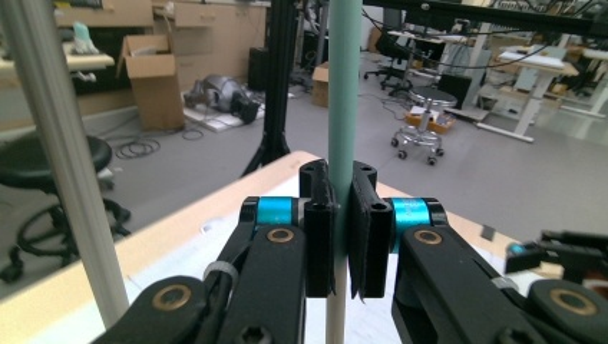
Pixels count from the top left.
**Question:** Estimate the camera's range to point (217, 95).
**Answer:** 241 centimeters

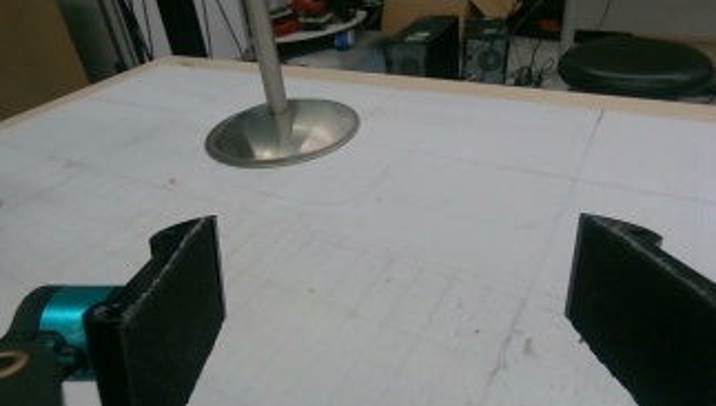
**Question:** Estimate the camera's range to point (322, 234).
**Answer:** 32 centimeters

